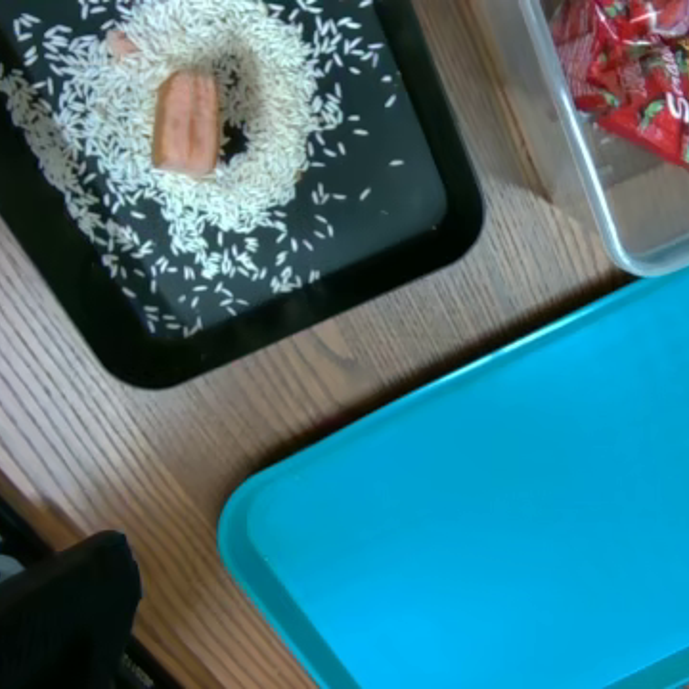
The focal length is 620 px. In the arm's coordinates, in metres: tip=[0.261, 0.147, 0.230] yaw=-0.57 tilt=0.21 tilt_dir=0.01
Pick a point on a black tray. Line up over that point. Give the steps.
Black tray: pixel (385, 255)
Going straight down, the gripper lands at: (352, 257)
Offset right in the picture: about 0.016 m
Offset up in the picture: about 0.001 m
Picture right, in the arm's axes = (cos(yaw), sin(yaw)) = (cos(-0.57), sin(-0.57)) = (0.842, -0.540)
Picture up, in the arm's axes = (-sin(yaw), cos(yaw)) = (0.540, 0.842)
Move = offset right * picture right + offset up * picture up = 0.016 * (0.842, -0.540) + 0.001 * (0.540, 0.842) = (0.014, -0.008) m
Goal = tip + move = (0.261, 0.147) + (0.014, -0.008) = (0.275, 0.139) m
Length of the move = sqrt(0.014^2 + (-0.008)^2) = 0.016 m
Already lined up (within 0.02 m)? 0.016 < 0.02, so yes
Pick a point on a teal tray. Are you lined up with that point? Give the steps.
Teal tray: pixel (483, 546)
Going straight down, the gripper lands at: (352, 257)
Offset right in the picture: about 0.075 m
Offset up in the picture: about -0.185 m
Picture right, in the arm's axes = (cos(yaw), sin(yaw)) = (cos(-0.57), sin(-0.57)) = (0.842, -0.540)
Picture up, in the arm's axes = (-sin(yaw), cos(yaw)) = (0.540, 0.842)
Move = offset right * picture right + offset up * picture up = 0.075 * (0.842, -0.540) + (-0.185) * (0.540, 0.842) = (-0.037, -0.196) m
Goal = tip + move = (0.261, 0.147) + (-0.037, -0.196) = (0.224, -0.049) m
Length of the move = sqrt((-0.037)^2 + (-0.196)^2) = 0.199 m
Lined up (within 0.02 m)? 0.199 >= 0.02, so no
